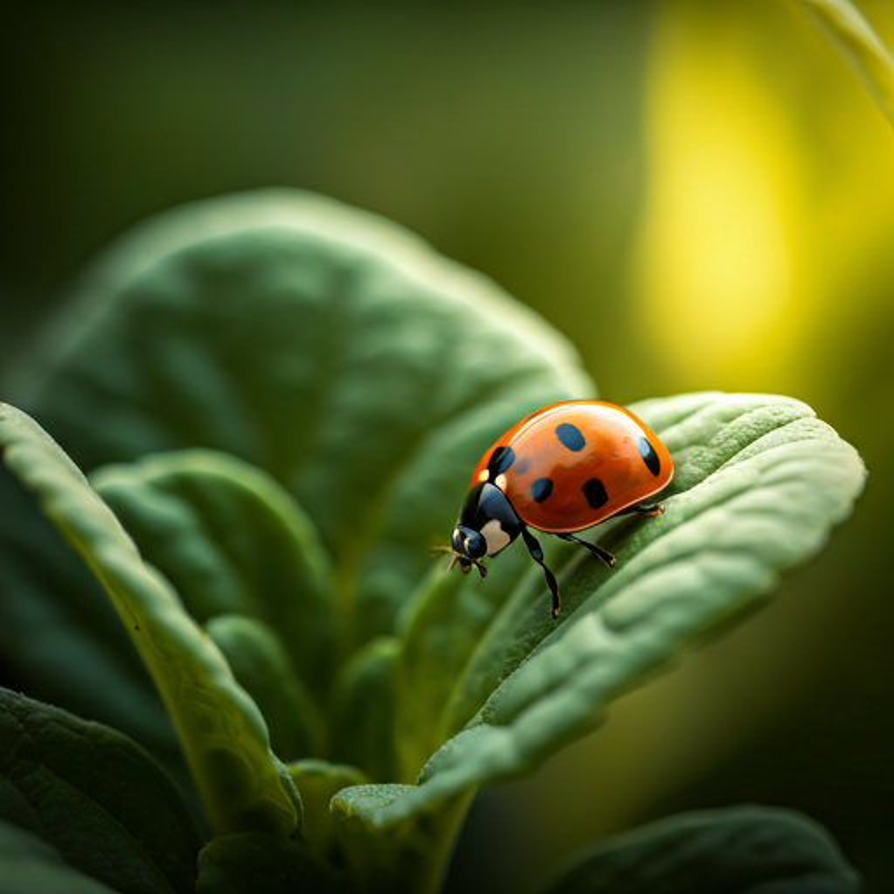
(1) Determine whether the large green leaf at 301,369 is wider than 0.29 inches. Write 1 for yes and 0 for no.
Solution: 1
